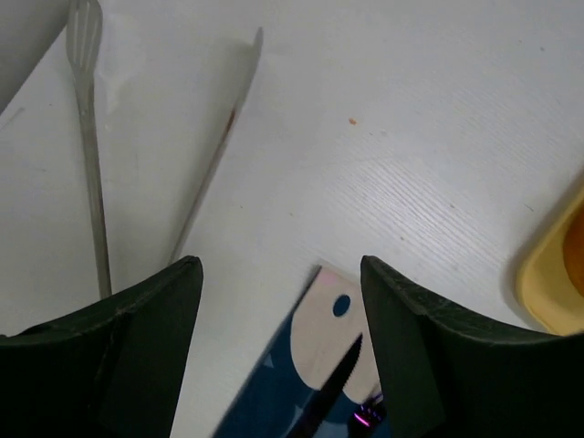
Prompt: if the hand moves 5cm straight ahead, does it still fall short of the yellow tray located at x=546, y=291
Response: yep

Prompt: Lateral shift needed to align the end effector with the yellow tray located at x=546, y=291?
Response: 23.1cm to the right

